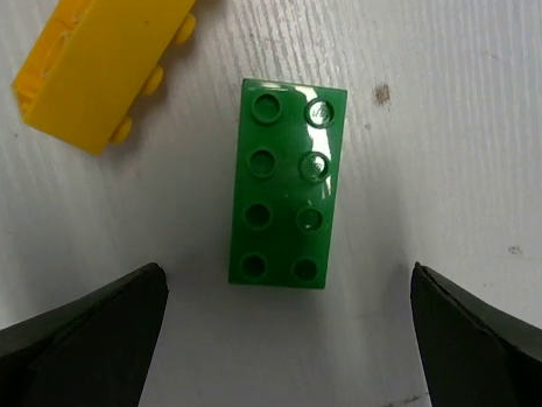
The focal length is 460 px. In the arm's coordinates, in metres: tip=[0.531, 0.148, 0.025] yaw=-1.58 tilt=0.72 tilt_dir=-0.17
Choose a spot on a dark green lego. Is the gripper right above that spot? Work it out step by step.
Dark green lego: at (290, 182)
Spot straight below the gripper: (287, 274)
Offset right in the image ≈ 0.000 m
Offset up in the image ≈ 0.030 m
Image right, in the arm's axes = (cos(yaw), sin(yaw)) = (cos(-1.58), sin(-1.58)) = (-0.009, -1.000)
Image up, in the arm's axes = (-sin(yaw), cos(yaw)) = (1.000, -0.009)
Move = offset right × image right + offset up × image up = 0.000 × (-0.009, -1.000) + 0.030 × (1.000, -0.009) = (0.030, 0.000) m
New position = tip + move = (0.531, 0.148) + (0.030, 0.000) = (0.561, 0.148) m
Length of the move = √(0.030² + 0.000²) = 0.030 m
Lined up (within 0.02 m)? 0.030 ≥ 0.02, so no
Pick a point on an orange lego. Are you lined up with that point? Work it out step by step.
Orange lego: at (120, 36)
Spot straight below the gripper: (287, 274)
Offset right in the image ≈ -0.043 m
Offset up in the image ≈ 0.067 m
Image right, in the arm's axes = (cos(yaw), sin(yaw)) = (cos(-1.58), sin(-1.58)) = (-0.009, -1.000)
Image up, in the arm's axes = (-sin(yaw), cos(yaw)) = (1.000, -0.009)
Move = offset right × image right + offset up × image up = -0.043 × (-0.009, -1.000) + 0.067 × (1.000, -0.009) = (0.067, 0.042) m
New position = tip + move = (0.531, 0.148) + (0.067, 0.042) = (0.598, 0.190) m
Length of the move = √(0.067² + 0.042²) = 0.079 m
Lined up (within 0.02 m)? 0.079 ≥ 0.02, so no
